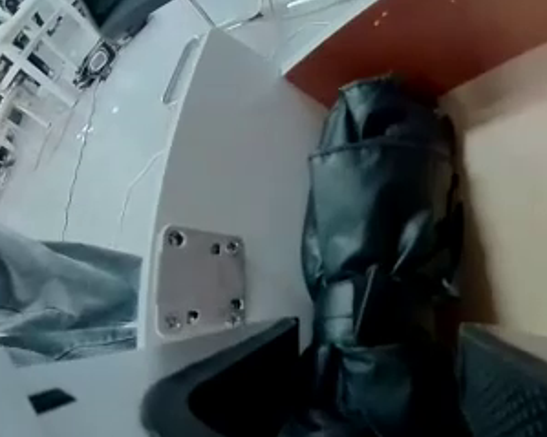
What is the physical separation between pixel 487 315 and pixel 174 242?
14.9cm

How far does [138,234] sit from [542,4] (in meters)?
1.149

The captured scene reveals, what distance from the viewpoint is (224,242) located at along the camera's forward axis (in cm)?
12.1

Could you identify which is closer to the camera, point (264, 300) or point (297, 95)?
point (264, 300)

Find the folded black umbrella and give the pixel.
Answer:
(379,240)

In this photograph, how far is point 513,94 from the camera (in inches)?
4.54

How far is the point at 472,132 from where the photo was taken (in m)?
0.136

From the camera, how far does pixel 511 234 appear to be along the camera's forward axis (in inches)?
4.27

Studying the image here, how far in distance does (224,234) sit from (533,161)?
162 mm

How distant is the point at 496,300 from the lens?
4.31 inches

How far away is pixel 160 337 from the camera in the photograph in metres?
0.100

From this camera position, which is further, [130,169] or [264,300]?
[130,169]

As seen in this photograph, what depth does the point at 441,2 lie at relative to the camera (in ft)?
0.336

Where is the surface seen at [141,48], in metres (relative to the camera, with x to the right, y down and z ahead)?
(-0.920, -1.031, 1.656)

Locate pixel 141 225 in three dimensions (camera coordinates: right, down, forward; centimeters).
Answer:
(-46.8, 3.1, 102.7)

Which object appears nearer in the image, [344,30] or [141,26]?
[344,30]

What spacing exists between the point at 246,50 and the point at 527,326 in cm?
22.7

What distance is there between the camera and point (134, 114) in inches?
52.38
